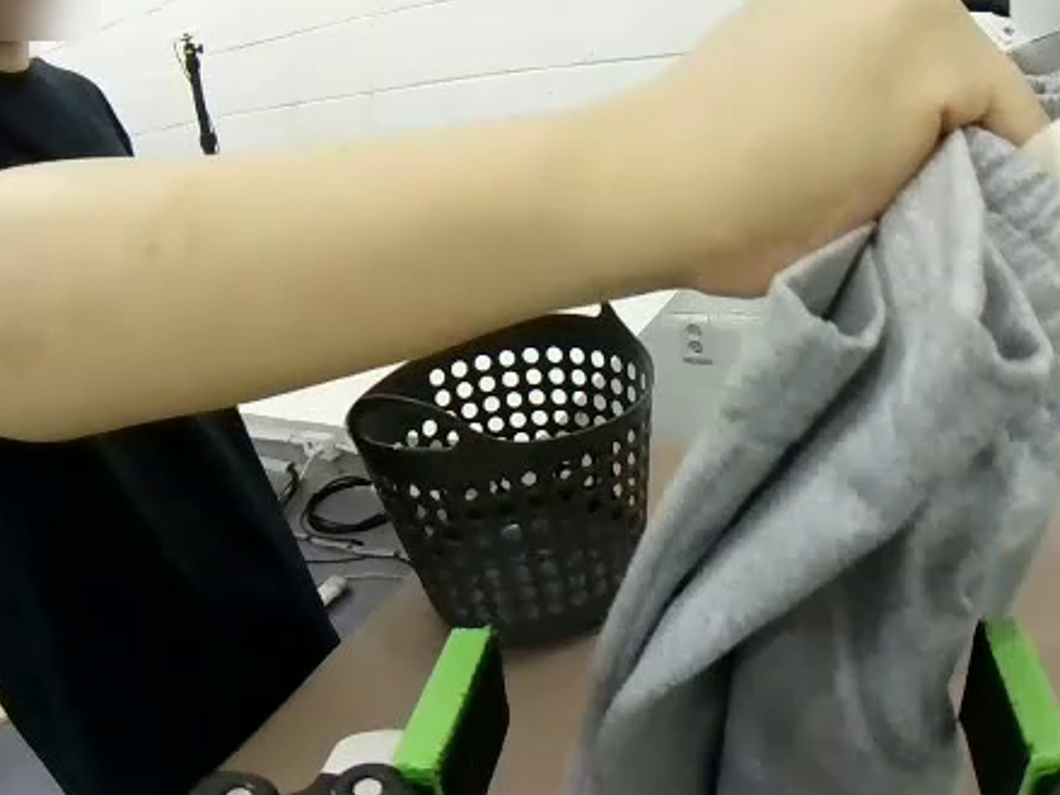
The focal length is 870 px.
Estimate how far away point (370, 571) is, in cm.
222.3
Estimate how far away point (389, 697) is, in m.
0.64
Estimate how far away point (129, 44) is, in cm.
236.4
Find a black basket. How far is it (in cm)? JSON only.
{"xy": [503, 445], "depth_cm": 57.1}
